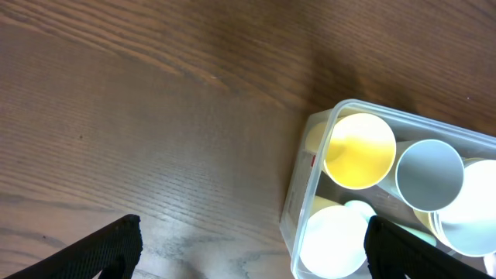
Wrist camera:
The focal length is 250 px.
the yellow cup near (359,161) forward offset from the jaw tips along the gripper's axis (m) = 0.176
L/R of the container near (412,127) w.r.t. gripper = right
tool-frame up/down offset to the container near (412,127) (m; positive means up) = -0.029
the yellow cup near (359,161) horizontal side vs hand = right
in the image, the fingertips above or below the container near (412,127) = below
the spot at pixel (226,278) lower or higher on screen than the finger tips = lower
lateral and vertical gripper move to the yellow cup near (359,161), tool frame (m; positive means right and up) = 0.124, -0.076
